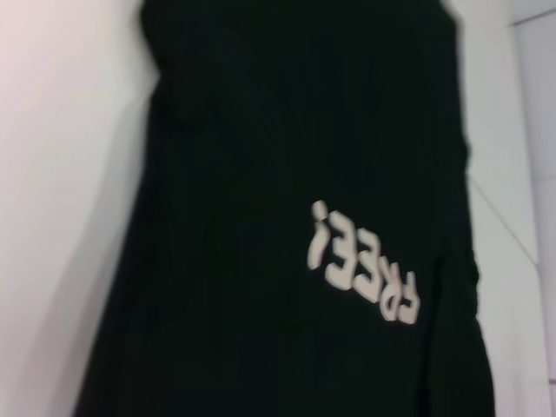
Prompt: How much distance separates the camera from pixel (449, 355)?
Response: 51.4 cm

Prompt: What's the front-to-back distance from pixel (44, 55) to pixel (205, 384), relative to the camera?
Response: 3.4 cm

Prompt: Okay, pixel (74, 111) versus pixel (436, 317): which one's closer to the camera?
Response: pixel (74, 111)

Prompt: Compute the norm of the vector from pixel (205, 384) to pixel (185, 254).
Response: 6.0 cm

